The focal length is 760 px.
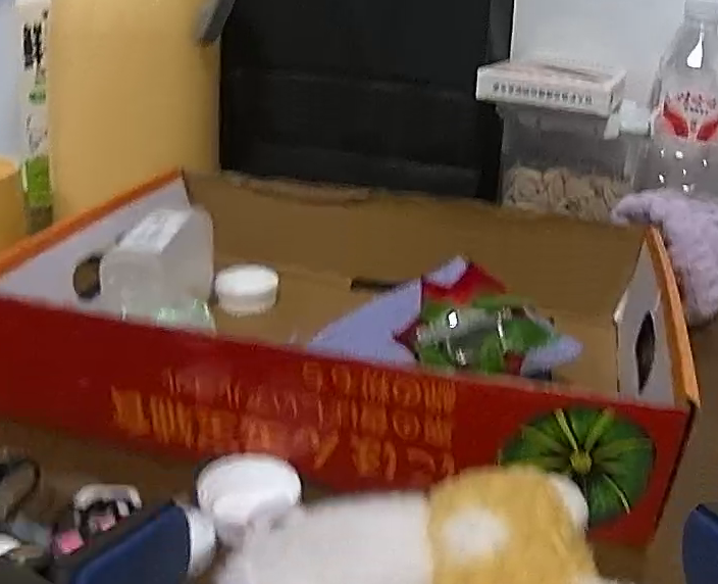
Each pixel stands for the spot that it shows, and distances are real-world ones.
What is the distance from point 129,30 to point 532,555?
0.454 meters

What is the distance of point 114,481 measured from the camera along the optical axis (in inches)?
12.48

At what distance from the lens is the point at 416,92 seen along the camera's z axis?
0.595m

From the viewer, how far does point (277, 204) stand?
522mm

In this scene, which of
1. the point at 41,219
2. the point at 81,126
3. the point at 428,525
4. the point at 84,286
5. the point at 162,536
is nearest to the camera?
the point at 162,536

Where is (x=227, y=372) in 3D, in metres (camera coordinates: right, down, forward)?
(-0.053, 0.032, 0.300)

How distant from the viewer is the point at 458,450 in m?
0.285

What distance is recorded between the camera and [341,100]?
0.624m

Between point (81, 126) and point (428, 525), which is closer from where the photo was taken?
point (428, 525)

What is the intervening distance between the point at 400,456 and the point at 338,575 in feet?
0.297

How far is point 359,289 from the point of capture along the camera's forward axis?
1.699 ft

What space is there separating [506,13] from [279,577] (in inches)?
20.13

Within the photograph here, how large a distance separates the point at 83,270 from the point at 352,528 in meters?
0.267

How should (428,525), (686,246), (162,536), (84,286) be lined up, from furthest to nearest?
(686,246), (84,286), (428,525), (162,536)

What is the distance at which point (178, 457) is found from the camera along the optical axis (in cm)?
33.0

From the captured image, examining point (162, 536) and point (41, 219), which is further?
point (41, 219)

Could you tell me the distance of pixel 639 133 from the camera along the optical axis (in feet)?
1.725

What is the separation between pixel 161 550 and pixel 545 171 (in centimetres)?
50.6

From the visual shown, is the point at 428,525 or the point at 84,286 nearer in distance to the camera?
the point at 428,525

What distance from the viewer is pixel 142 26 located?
0.506 m

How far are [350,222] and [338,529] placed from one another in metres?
0.310

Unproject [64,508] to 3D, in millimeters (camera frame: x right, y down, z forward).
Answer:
(-117, 83, 274)

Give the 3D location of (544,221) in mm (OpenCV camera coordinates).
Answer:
(117, -46, 471)
